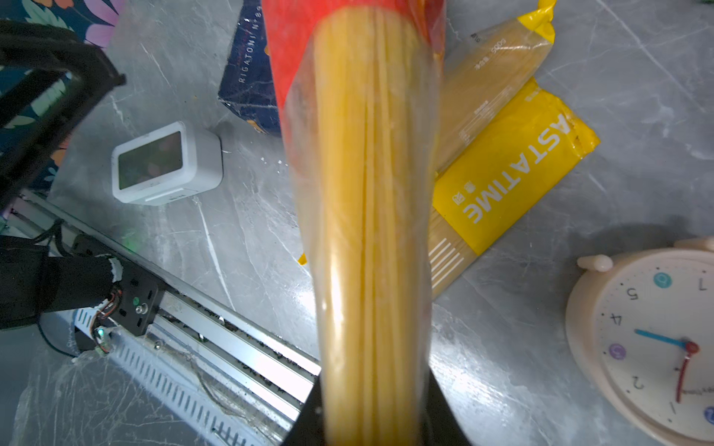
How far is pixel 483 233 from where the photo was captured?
219 mm

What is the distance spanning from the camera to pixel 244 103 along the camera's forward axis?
10.43 inches

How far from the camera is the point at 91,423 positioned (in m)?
0.334

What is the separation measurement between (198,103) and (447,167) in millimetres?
379

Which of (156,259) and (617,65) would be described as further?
(156,259)

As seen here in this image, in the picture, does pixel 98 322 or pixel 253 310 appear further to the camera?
pixel 98 322

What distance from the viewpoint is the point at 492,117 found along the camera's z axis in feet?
0.714

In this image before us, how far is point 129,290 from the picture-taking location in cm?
34.1

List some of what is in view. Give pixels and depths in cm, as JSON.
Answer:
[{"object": "white digital clock", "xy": [167, 163], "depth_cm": 30.7}, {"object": "cream alarm clock", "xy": [649, 347], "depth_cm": 17.7}, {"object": "red-ended spaghetti bag", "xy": [370, 193], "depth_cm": 5.8}]

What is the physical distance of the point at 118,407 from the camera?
32.7 centimetres

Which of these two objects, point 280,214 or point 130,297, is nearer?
point 280,214

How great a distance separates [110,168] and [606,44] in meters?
0.678

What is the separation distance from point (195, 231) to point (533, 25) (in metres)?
0.427

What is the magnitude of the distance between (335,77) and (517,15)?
30.8 centimetres

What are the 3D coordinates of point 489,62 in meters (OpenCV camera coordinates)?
(0.102, -0.125, 0.218)

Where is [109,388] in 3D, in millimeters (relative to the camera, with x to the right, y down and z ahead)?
(-353, 218, 336)

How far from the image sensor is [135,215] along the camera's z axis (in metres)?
0.377

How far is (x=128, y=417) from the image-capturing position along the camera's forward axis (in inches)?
12.60
